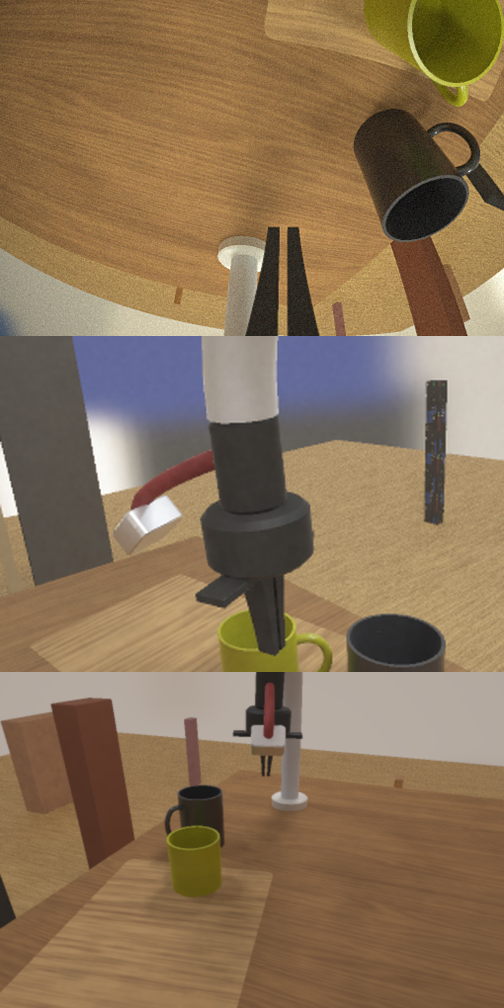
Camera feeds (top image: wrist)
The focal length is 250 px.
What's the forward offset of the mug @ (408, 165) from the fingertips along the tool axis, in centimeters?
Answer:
7
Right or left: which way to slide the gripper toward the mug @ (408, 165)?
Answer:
right
